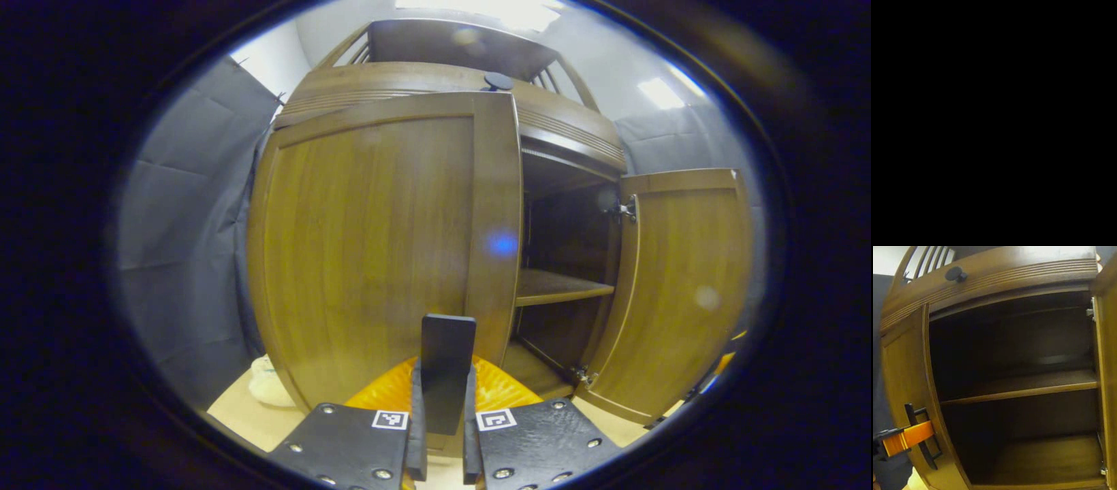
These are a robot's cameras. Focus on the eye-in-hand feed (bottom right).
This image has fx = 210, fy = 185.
farther object (pixel (1045,289) | pixel (999,342)):
Pixel (999,342)
nearer to lens (the brown wooden shoe cabinet located at (1006,271) / pixel (985,362)):
The brown wooden shoe cabinet located at (1006,271)
depth of pixel (941,308):
116 millimetres
